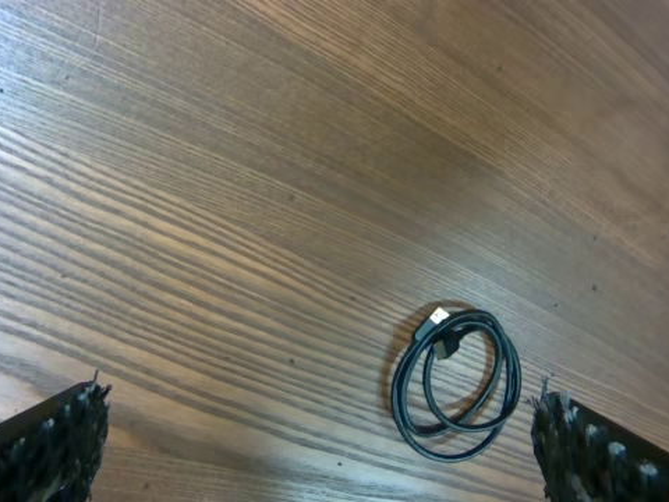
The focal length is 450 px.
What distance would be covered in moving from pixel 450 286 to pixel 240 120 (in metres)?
0.19

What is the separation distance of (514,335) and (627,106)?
22.2cm

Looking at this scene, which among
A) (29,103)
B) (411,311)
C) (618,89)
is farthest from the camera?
(618,89)

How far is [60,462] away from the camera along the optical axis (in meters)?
0.08

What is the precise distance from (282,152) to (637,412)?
1.397ft

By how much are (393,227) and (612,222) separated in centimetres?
21.9

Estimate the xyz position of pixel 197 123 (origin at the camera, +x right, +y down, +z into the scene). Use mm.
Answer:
(-81, -75, 265)

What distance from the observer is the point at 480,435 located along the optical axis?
0.37 meters

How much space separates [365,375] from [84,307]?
189mm

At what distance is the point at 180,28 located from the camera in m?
0.26

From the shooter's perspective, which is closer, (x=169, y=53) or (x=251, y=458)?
(x=169, y=53)

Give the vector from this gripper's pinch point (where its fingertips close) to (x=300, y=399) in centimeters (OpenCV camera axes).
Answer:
(-2.1, 6.8, 21.4)

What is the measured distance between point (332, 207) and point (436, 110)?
0.10 m

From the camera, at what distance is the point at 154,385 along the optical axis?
0.894 ft

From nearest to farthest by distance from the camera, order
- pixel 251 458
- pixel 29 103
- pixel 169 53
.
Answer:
pixel 29 103, pixel 169 53, pixel 251 458

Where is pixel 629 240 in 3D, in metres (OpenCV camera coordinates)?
(0.267, -0.009, 0.411)

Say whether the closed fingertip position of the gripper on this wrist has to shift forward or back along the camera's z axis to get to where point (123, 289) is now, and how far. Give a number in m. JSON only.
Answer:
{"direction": "forward", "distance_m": 0.165}

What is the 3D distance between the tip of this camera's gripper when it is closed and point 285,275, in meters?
0.20

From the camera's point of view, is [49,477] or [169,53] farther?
[169,53]

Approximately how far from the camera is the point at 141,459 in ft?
0.90

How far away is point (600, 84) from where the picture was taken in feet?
1.24

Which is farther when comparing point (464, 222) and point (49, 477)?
point (464, 222)

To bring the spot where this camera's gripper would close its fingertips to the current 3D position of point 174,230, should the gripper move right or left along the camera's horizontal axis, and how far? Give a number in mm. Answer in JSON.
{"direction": "left", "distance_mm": 92}

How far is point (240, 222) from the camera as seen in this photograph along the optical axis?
28.1 cm

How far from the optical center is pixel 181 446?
0.28 metres

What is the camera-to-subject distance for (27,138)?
235mm

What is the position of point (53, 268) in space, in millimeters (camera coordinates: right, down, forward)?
(-155, 10, 246)
